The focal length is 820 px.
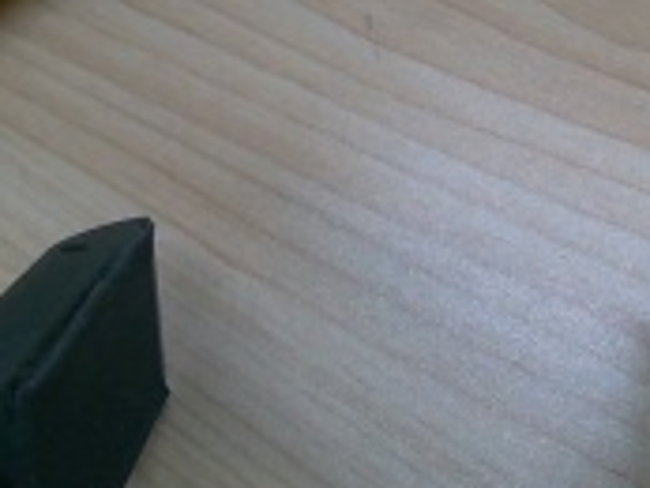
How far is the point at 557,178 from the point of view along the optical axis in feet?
0.40

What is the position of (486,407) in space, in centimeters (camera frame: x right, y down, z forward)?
(2.1, 2.1, 10.6)

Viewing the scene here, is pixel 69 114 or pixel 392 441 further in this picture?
pixel 69 114

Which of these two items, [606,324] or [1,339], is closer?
[1,339]

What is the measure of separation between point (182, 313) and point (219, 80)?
4.0 cm

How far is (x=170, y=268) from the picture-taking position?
116mm

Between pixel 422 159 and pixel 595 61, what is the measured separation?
0.04m

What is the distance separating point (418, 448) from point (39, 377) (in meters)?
0.06

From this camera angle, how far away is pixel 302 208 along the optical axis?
12.1 cm

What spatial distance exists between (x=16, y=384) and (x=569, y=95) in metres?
0.10

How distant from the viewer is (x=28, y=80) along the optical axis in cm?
13.2

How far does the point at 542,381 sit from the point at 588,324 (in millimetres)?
11

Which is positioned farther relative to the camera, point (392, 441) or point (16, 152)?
point (16, 152)

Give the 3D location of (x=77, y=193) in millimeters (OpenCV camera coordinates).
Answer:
(-36, -8, 122)

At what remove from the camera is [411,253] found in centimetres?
11.7

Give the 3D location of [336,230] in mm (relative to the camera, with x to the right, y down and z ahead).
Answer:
(2, -2, 119)

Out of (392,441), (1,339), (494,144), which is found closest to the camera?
(1,339)

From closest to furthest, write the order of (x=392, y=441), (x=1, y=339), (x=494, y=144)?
(x=1, y=339), (x=392, y=441), (x=494, y=144)

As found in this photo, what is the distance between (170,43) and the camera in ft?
0.44

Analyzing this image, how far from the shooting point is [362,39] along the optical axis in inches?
5.32

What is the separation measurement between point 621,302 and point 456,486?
0.04 metres

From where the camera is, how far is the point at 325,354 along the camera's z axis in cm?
11.0

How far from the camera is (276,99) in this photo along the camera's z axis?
13.0cm
